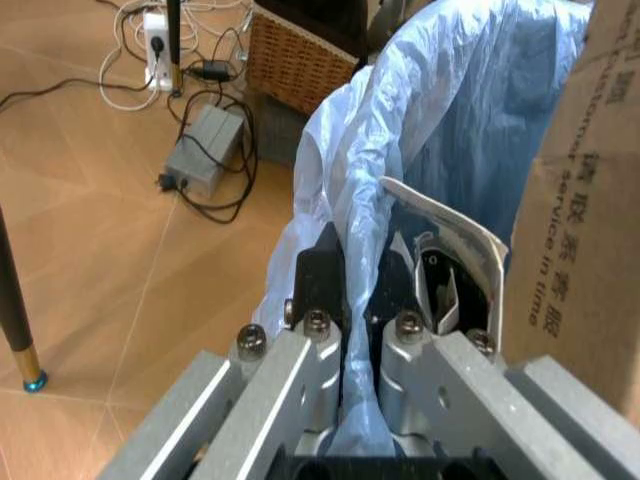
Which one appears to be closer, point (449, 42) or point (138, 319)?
point (449, 42)

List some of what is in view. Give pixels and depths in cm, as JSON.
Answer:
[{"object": "blue bag", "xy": [470, 129], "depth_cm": 16.7}]

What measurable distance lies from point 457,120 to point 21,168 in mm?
1029

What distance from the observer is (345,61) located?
87.5 cm

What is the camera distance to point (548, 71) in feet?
0.476

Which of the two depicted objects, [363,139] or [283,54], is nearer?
[363,139]

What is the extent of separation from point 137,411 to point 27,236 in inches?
16.23

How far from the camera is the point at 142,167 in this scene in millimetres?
890

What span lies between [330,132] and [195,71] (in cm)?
118.8

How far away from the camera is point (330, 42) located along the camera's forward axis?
84.5 centimetres

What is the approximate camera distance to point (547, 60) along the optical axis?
0.469 ft

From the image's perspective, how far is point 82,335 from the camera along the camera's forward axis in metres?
0.639

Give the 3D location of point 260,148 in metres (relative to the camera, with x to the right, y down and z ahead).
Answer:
(-0.174, -0.216, 1.005)

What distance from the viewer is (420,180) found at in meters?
0.189

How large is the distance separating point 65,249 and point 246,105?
0.635 meters

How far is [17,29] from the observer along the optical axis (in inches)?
41.49

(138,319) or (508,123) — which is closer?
(508,123)

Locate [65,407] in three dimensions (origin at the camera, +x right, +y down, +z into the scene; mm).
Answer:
(-449, 223, 573)
